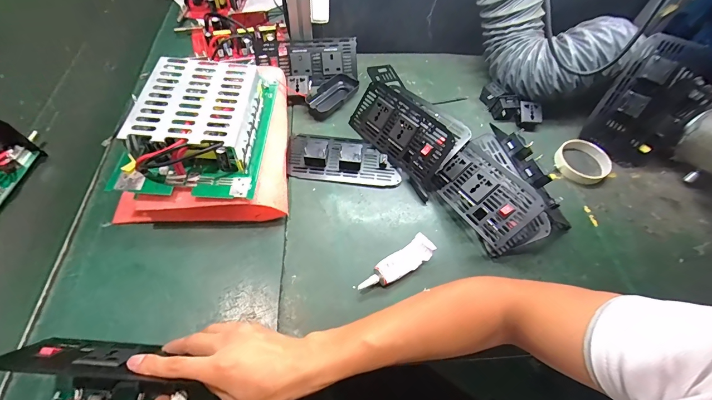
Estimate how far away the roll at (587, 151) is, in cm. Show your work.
Edges: (553, 161), (611, 161)
True size ~ 10.1 cm
Apparent size = 611 - 553 = 58 px
Focal length ~ 330 px
Distance = focal length * true size / apparent size = 330 * 10.1 / 58 = 57.5 cm
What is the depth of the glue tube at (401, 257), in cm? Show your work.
Edges: (360, 290), (428, 238)
True size ~ 11.4 cm
Apparent size = sqrt((428 - 360)**2 + (290 - 238)**2) = 86 px
Distance = focal length * true size / apparent size = 330 * 11.4 / 86 = 43.7 cm
